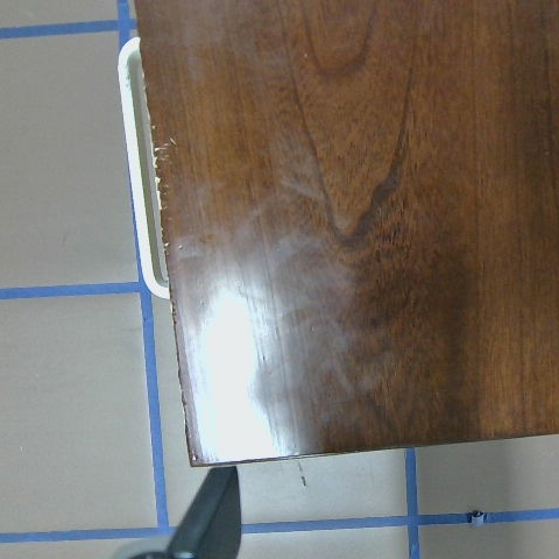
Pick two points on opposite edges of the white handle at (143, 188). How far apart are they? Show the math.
Actual size ~ 16.0 cm
Endpoints: (126, 43), (156, 295)
Apparent size = sqrt((156 - 126)**2 + (295 - 43)**2) = 254 px
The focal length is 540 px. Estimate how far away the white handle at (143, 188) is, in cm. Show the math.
Depth = focal length * actual size / apparent size = 540 * 16.0 / 254 = 34.0 cm
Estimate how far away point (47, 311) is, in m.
0.508
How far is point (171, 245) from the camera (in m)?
0.289
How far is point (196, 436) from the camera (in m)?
0.293
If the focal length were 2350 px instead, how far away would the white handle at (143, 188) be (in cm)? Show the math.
Depth = focal length * actual size / apparent size = 2350 * 16.0 / 254 = 148.0 cm
